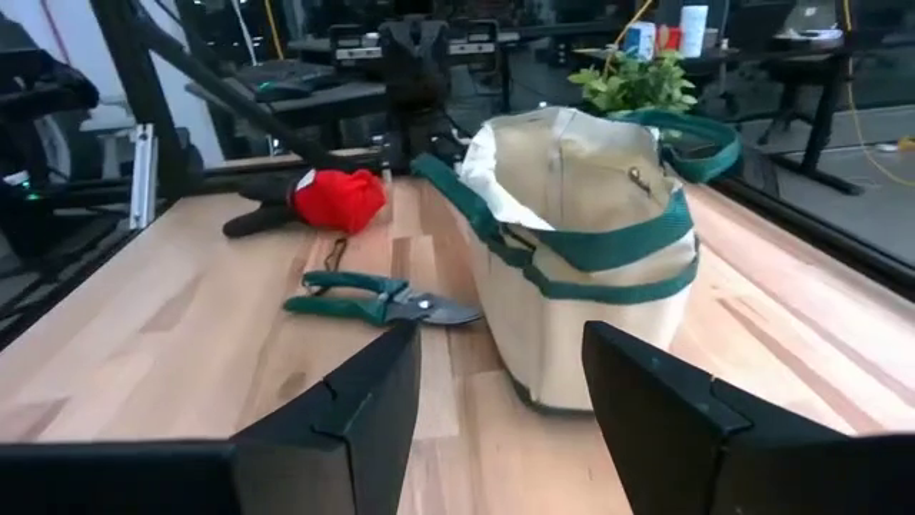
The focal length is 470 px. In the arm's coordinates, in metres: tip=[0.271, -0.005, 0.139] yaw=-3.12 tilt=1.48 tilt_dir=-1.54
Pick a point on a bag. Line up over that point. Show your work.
Bag: pixel (618, 338)
Spot straight below the gripper: below the image
Offset right in the image ~ 0.021 m
Offset up in the image ~ -0.012 m (measured parallel to the ground, though from here the point appears above the landing spot)
Image right, in the arm's axes = (cos(yaw), sin(yaw)) = (cos(-3.12), sin(-3.12)) = (-1.000, -0.022)
Image up, in the arm's axes = (-sin(yaw), cos(yaw)) = (0.022, -1.000)
Move = offset right * image right + offset up * image up = 0.021 * (-1.000, -0.022) + (-0.012) * (0.022, -1.000) = (-0.021, 0.012) m
Goal = tip + move = (0.271, -0.005) + (-0.021, 0.012) = (0.250, 0.007) m
Length of the move = sqrt((-0.021)**2 + 0.012**2) = 0.024 m
Lined up to begin with (within 0.02 m)? 0.024 >= 0.02, so no
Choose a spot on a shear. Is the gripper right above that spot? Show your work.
Shear: pixel (358, 308)
Spot straight below the gripper: below the image
Offset right in the image ~ -0.112 m
Offset up in the image ~ 0.234 m
Image right, in the arm's axes = (cos(yaw), sin(yaw)) = (cos(-3.12), sin(-3.12)) = (-1.000, -0.022)
Image up, in the arm's axes = (-sin(yaw), cos(yaw)) = (0.022, -1.000)
Move = offset right * image right + offset up * image up = -0.112 * (-1.000, -0.022) + 0.234 * (0.022, -1.000) = (0.117, -0.232) m
Goal = tip + move = (0.271, -0.005) + (0.117, -0.232) = (0.388, -0.237) m
Length of the move = sqrt(0.117**2 + (-0.232)**2) = 0.260 m
Lined up (within 0.02 m)? 0.260 >= 0.02, so no
